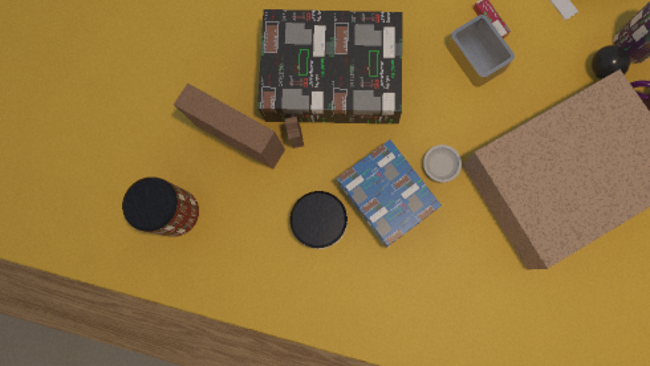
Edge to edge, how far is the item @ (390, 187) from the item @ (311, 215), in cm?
1.4
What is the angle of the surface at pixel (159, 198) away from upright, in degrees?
90
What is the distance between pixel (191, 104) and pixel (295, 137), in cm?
15.1
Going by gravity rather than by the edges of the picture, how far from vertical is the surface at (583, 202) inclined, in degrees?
90
